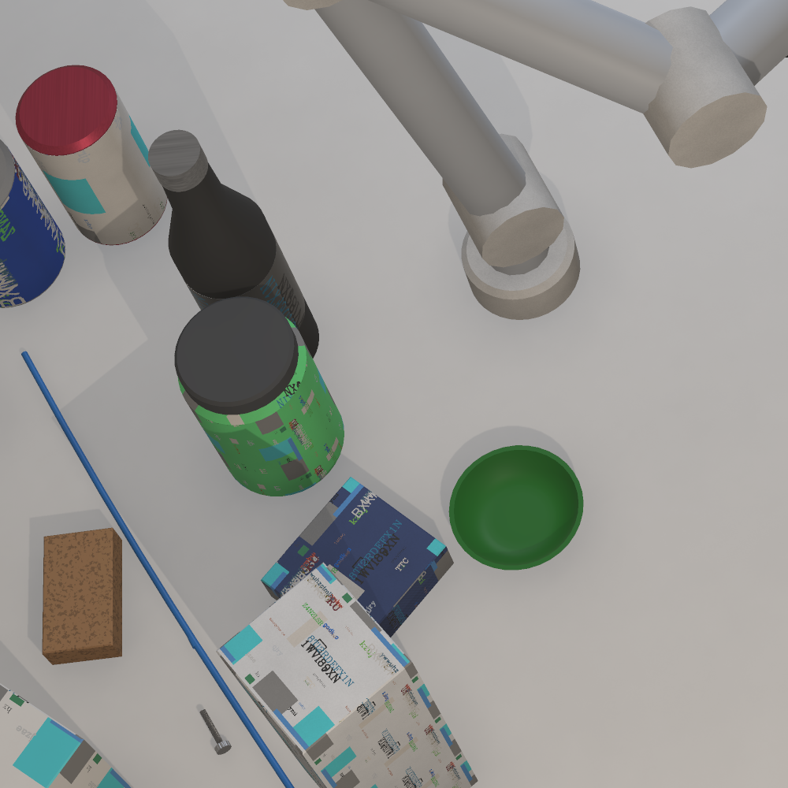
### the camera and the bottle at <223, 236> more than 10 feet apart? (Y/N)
N

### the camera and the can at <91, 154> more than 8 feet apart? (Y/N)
N

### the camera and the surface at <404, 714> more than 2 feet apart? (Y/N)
Y

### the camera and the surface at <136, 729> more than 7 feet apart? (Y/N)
N

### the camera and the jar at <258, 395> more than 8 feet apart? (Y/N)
N

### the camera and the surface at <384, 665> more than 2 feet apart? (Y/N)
Y

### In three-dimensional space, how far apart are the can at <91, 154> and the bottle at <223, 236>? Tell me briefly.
The distance of the can at <91, 154> from the bottle at <223, 236> is about 0.5 feet.

